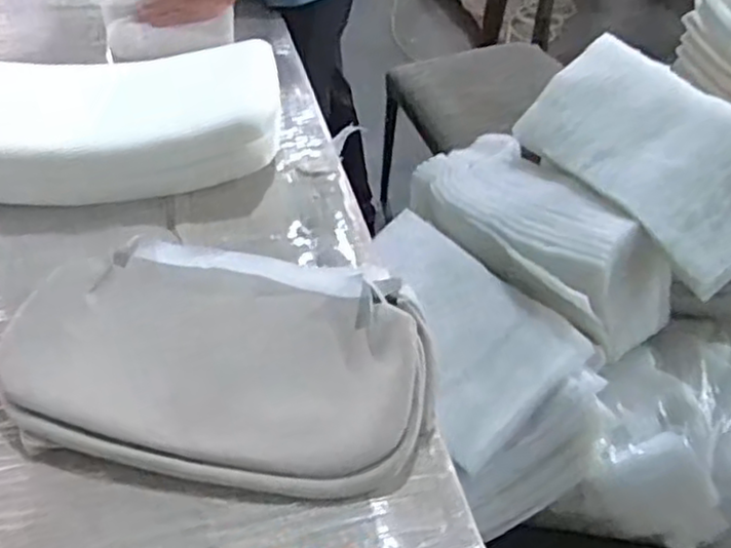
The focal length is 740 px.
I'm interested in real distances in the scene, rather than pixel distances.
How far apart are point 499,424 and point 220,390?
56.4 centimetres

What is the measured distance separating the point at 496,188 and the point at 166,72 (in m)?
0.67

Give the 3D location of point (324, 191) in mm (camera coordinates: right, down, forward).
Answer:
(-57, -118, 1059)

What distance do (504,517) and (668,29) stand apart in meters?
1.73

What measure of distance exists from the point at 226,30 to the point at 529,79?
626mm

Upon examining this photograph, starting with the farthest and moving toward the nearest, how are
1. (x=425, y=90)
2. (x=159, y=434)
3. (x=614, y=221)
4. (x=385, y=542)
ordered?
1. (x=425, y=90)
2. (x=614, y=221)
3. (x=159, y=434)
4. (x=385, y=542)

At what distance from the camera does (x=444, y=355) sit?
131.1cm

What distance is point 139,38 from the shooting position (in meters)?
1.27

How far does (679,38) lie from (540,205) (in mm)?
1303

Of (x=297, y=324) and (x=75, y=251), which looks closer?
(x=297, y=324)

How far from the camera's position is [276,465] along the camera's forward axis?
0.75 metres

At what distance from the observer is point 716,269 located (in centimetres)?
120.2

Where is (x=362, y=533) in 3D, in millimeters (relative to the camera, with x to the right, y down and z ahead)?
(-2, 248, 710)

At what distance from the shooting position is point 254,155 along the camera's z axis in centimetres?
100.6

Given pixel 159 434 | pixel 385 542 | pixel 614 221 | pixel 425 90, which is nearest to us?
pixel 385 542

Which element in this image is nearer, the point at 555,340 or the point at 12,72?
the point at 12,72

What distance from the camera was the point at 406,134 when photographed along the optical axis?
1973 millimetres

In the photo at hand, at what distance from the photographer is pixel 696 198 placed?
1193 mm

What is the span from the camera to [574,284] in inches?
47.31

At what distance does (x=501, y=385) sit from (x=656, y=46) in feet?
5.31

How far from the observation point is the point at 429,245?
1418 mm

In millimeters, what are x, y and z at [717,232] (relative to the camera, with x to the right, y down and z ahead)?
(582, -69, 1194)

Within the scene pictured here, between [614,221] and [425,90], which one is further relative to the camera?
[425,90]
